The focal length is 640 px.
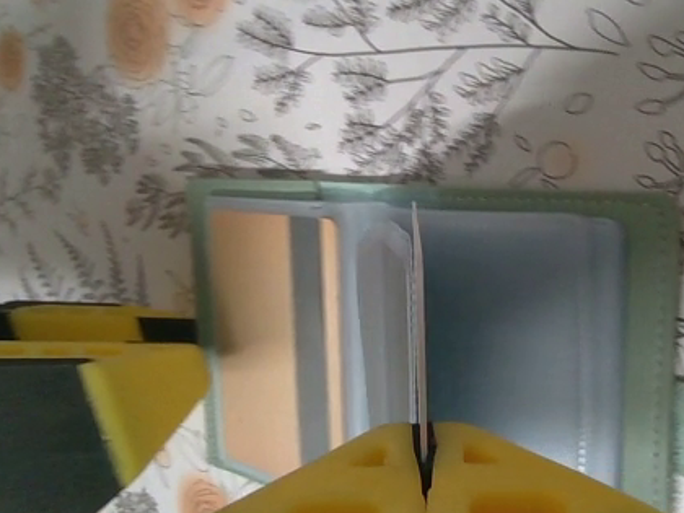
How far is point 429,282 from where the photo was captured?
6.43 inches

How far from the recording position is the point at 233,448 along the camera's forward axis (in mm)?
226

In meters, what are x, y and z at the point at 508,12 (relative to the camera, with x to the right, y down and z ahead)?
(0.039, -0.058, 0.143)

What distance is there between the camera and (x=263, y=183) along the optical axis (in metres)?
0.209

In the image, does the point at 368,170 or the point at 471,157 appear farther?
the point at 368,170

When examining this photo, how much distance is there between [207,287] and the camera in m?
0.225

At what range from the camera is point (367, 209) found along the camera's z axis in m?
0.177

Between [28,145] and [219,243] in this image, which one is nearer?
[219,243]

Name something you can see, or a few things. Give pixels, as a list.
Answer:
- thin sheet (417,315)

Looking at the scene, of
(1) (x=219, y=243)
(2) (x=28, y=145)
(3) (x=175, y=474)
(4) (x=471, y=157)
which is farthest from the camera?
(2) (x=28, y=145)

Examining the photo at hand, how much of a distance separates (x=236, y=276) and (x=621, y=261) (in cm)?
12.3

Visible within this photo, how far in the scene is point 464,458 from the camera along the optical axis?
0.081m

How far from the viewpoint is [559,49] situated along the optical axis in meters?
0.137

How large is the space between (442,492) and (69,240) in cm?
26.9

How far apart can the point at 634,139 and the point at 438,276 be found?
58mm

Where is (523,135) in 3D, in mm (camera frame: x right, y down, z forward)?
(43, -29, 146)

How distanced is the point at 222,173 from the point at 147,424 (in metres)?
0.085

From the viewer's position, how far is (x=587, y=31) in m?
0.132
